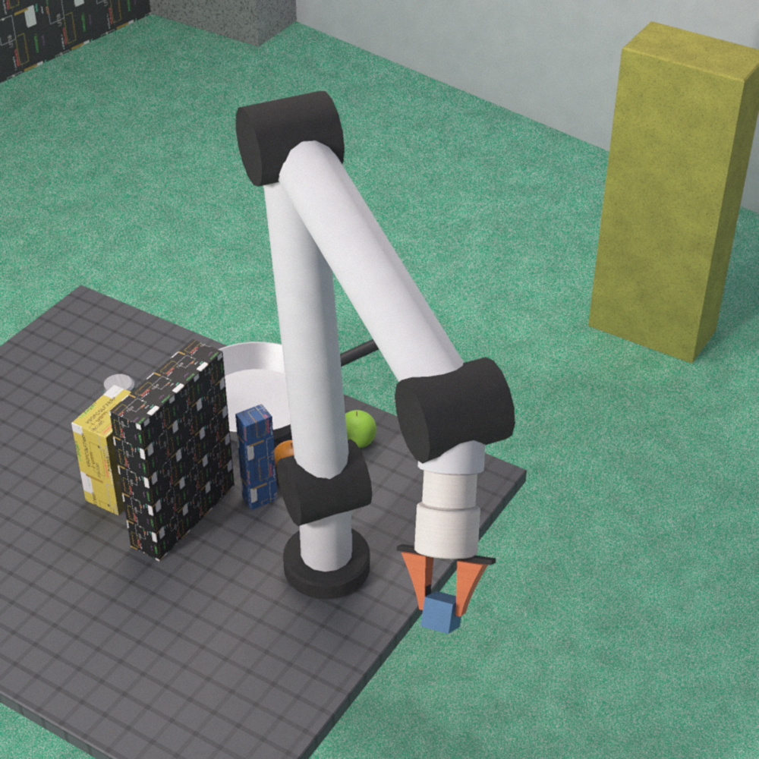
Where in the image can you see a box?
[256,456]

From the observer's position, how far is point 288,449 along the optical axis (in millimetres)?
2323

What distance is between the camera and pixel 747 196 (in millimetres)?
4247

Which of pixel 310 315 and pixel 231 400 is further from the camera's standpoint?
pixel 231 400

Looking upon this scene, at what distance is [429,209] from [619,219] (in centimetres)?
82.3

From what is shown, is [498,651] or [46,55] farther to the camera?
[46,55]

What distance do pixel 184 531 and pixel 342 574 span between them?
275 millimetres

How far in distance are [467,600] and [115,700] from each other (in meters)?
0.602

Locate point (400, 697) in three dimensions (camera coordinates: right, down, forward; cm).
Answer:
(4.2, 64.2, 291.2)

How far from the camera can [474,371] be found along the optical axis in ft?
5.500

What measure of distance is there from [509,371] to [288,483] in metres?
1.697

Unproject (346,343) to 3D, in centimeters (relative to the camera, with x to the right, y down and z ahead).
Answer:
(-8.7, -9.5, 378.0)

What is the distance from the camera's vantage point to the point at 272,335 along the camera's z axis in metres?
3.806

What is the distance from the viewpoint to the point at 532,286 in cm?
397.2

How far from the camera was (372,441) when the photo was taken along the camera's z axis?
7.989 feet

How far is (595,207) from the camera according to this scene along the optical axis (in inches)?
168.18

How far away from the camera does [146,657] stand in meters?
2.083
